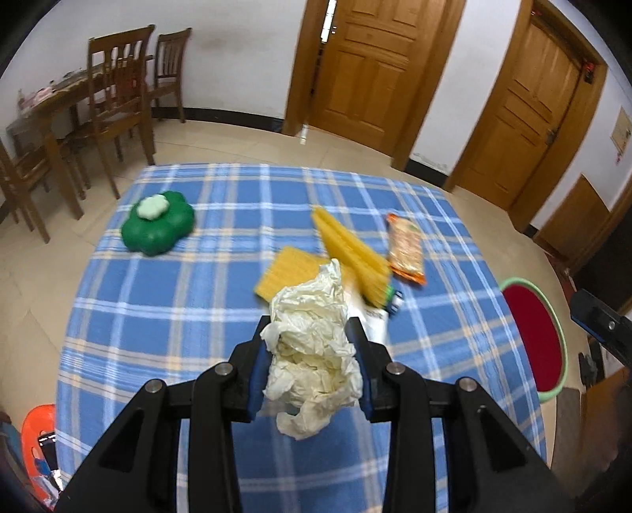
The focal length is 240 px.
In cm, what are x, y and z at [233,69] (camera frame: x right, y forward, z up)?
(-62.2, 138.2, 149.1)

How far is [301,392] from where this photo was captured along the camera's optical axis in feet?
0.300

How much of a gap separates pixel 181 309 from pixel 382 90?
1.986m

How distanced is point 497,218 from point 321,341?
2300 mm

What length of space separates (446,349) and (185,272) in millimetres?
288

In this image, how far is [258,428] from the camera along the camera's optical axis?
0.498 feet

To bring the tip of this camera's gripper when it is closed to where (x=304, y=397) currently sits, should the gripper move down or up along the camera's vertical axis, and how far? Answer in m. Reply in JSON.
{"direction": "down", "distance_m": 0.023}

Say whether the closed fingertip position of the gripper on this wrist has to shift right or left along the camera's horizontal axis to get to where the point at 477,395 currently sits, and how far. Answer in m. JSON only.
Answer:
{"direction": "right", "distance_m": 0.053}

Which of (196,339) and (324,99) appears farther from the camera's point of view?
(324,99)

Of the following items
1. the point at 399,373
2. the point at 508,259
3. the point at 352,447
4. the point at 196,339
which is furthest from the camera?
the point at 508,259

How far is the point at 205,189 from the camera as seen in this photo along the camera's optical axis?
1.022 feet

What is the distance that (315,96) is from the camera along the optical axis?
173.2cm

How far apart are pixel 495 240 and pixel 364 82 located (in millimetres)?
1568

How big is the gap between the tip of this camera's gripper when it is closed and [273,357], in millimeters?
36

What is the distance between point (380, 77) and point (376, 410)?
2043mm

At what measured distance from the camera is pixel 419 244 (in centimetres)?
28.7

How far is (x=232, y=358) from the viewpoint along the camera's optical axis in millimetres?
85

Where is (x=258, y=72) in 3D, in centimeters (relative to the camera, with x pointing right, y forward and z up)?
(-41.2, 138.8, 141.3)

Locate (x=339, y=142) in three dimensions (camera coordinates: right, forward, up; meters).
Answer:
(0.218, 1.825, 0.972)

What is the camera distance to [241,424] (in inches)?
5.95

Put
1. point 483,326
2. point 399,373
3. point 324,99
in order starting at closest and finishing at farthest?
1. point 399,373
2. point 483,326
3. point 324,99

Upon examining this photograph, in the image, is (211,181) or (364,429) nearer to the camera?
(364,429)

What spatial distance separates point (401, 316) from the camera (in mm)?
239

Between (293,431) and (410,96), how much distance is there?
6.551 feet

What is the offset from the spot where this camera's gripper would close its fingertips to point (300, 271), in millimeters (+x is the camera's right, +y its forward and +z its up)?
(-11, 73, 26)

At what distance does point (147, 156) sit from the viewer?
3.897ft

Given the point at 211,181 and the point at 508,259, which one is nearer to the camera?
the point at 211,181
